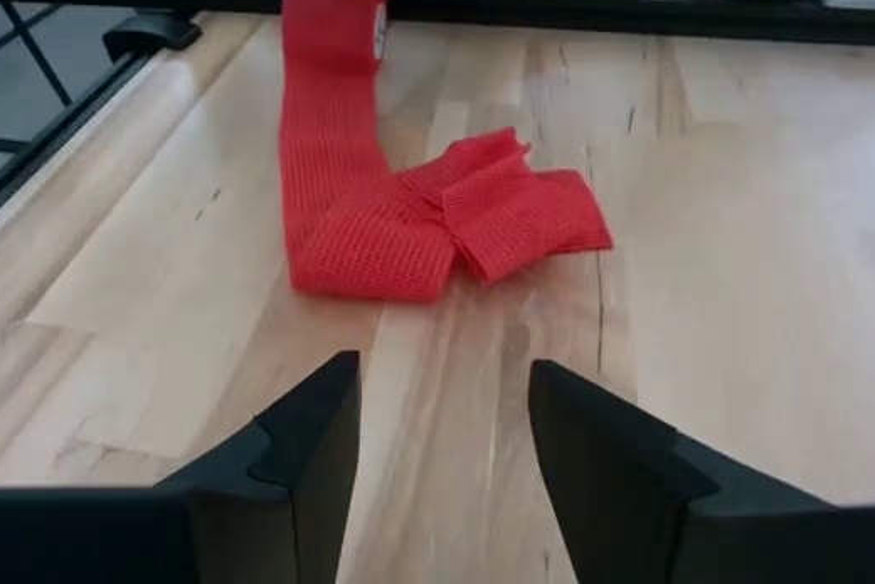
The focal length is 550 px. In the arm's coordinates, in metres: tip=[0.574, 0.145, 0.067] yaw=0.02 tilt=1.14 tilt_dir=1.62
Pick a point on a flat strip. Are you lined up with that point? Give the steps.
Flat strip: pixel (337, 164)
Going straight down, the gripper lands at: (450, 501)
Offset right in the picture ≈ -0.042 m
Offset up in the picture ≈ 0.149 m
Picture right, in the arm's axes = (cos(yaw), sin(yaw)) = (cos(0.02), sin(0.02)) = (1.000, 0.020)
Picture up, in the arm's axes = (-sin(yaw), cos(yaw)) = (-0.020, 1.000)
Move = offset right × picture right + offset up × picture up = -0.042 × (1.000, 0.020) + 0.149 × (-0.020, 1.000) = (-0.045, 0.148) m
Goal = tip + move = (0.574, 0.145) + (-0.045, 0.148) = (0.529, 0.293) m
Length of the move = √((-0.045)² + 0.148²) = 0.155 m
Lined up (within 0.02 m)? 0.155 ≥ 0.02, so no
